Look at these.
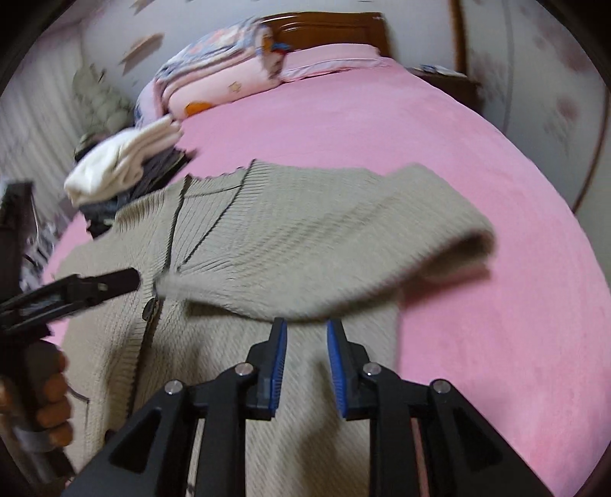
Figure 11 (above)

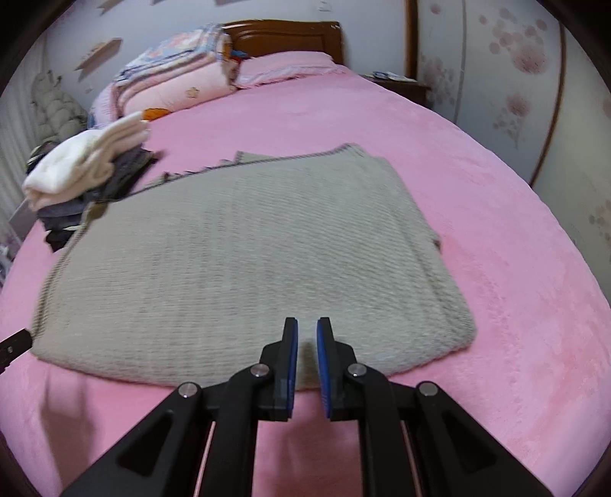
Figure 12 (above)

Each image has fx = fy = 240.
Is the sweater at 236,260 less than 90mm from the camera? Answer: no
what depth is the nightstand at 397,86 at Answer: about 1082mm
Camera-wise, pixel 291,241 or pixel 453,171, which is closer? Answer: pixel 291,241
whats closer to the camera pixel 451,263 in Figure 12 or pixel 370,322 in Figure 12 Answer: pixel 370,322 in Figure 12
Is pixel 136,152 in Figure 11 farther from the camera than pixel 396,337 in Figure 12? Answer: yes
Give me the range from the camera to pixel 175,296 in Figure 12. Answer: about 181mm
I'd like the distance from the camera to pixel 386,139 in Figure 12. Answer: about 380mm
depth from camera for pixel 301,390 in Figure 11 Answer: about 149mm
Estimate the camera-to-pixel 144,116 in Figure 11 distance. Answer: about 917mm
